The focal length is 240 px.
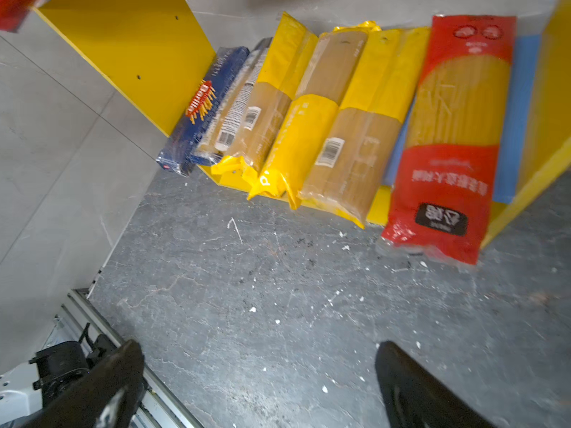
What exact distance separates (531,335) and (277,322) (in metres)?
0.323

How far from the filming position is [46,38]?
49.0 cm

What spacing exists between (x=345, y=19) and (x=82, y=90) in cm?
64.6

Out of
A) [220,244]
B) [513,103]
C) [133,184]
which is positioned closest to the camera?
[513,103]

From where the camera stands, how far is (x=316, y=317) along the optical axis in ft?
1.306

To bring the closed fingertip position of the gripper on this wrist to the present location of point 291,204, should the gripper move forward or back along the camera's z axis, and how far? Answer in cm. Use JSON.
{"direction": "forward", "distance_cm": 21.1}

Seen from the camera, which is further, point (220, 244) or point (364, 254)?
point (220, 244)

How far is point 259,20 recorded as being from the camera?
21.42 inches

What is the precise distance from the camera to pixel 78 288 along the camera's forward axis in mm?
653

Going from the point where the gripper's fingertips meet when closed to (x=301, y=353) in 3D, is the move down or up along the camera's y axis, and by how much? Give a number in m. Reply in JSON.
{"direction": "down", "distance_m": 0.157}

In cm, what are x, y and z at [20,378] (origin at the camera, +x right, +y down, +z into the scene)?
(-41.9, 24.6, 33.6)

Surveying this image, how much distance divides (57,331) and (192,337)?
0.458 metres

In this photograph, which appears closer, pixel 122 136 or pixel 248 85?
pixel 248 85

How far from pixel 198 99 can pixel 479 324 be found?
535 millimetres

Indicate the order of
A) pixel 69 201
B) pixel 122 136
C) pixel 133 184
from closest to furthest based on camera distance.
1. pixel 69 201
2. pixel 122 136
3. pixel 133 184

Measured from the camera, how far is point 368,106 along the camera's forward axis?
1.024 feet

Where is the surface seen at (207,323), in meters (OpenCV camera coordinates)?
(-0.155, 0.202, 0.456)

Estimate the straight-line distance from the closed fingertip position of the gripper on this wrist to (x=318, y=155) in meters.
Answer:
0.250

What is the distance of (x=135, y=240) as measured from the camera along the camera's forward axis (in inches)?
24.44

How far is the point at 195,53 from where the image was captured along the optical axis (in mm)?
450

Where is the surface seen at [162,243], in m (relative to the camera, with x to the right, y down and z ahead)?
(-0.315, 0.071, 0.581)

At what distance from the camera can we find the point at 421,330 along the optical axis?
351 mm

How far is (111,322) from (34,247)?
277 millimetres

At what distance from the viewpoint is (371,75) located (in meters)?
0.330

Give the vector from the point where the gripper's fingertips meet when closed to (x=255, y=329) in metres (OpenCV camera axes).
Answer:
(-0.044, 0.142, 0.329)

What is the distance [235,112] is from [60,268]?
656 millimetres

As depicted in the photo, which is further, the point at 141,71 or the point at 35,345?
the point at 35,345
